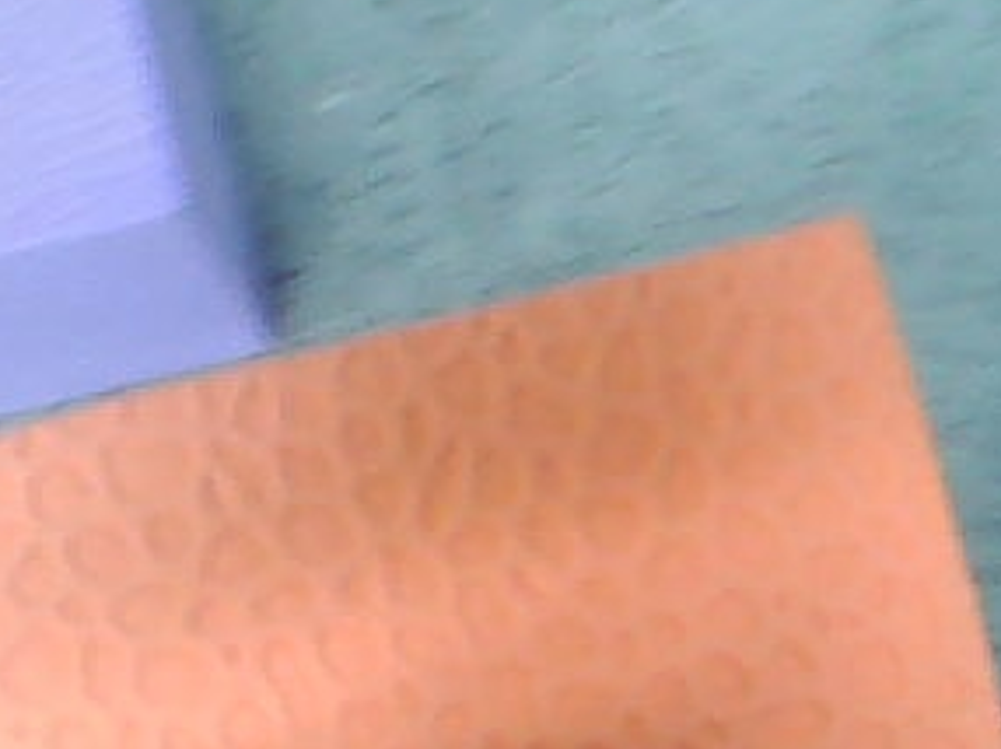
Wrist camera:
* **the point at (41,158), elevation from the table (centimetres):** 6
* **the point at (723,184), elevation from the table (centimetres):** 0
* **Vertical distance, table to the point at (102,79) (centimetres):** 6
